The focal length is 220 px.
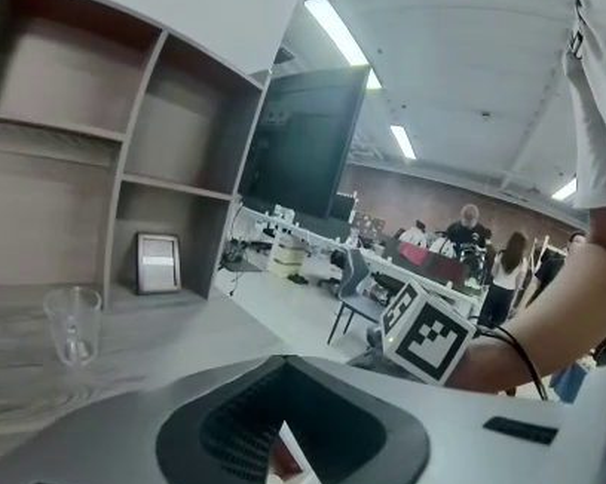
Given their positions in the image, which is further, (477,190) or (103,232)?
(477,190)

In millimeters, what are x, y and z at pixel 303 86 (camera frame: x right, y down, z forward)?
(17, -770, 981)

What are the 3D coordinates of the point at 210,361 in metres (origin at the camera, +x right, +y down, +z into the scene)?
(-0.164, 0.217, 0.351)

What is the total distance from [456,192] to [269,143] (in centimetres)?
448.6

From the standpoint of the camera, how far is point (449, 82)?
2.031 m

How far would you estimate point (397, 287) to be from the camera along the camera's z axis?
279.1cm

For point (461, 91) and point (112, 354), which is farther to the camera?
point (461, 91)

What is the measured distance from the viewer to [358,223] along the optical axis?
260.6cm

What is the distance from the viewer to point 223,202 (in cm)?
53.1

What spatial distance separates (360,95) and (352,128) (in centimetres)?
14.9

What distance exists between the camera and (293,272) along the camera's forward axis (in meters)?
3.413

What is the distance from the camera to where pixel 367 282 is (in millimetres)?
3035

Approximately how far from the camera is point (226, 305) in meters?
0.567

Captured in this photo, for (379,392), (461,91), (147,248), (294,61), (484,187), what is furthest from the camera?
(484,187)

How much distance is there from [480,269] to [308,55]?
2971mm

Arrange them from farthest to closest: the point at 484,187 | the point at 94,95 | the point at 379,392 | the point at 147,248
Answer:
the point at 484,187, the point at 147,248, the point at 94,95, the point at 379,392

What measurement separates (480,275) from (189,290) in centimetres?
226.1

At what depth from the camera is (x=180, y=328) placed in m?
0.403

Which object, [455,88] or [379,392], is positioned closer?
[379,392]

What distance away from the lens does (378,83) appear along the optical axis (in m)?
1.974

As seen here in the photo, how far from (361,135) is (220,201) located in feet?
14.364

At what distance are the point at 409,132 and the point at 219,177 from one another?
13.698 ft

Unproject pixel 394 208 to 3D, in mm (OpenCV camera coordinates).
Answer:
(1948, -708, 4608)
